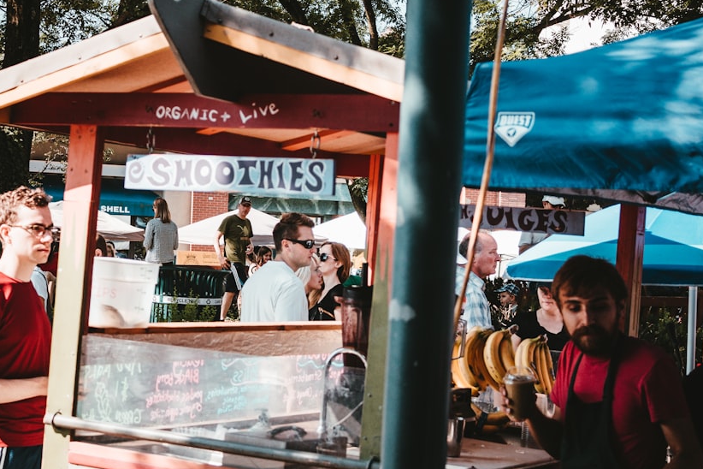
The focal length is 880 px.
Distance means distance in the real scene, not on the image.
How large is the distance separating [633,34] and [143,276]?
13139 mm

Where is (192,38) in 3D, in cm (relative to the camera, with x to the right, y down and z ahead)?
(-65, -80, 364)

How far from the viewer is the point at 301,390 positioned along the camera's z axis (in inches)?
164

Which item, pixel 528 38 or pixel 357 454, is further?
pixel 528 38

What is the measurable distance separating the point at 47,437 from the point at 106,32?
1851mm

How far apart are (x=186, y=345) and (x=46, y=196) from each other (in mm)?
1373

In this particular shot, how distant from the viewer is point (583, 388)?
3.24 metres

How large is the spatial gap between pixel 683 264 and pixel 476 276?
11.7 feet

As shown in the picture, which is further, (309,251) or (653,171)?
(309,251)

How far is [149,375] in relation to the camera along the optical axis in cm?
410

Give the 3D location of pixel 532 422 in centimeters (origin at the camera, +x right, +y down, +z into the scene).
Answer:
(69, 71, 336)

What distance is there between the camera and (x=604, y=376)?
319 centimetres

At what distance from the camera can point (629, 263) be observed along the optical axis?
21.3 ft

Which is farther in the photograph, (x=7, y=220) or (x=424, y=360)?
(x=7, y=220)

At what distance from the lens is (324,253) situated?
1001 centimetres

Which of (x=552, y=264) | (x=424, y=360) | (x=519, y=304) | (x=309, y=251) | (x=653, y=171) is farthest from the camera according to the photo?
(x=519, y=304)

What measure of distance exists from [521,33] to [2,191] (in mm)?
9556

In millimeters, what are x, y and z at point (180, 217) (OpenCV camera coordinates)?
(-5877, -574, 30403)

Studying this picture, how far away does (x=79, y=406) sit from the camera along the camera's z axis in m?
4.06

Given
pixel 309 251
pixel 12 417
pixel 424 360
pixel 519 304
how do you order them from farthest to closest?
pixel 519 304 > pixel 309 251 > pixel 12 417 > pixel 424 360

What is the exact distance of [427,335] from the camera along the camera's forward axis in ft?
5.31

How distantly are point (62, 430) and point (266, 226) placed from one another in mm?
13704

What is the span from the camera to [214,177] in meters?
3.84
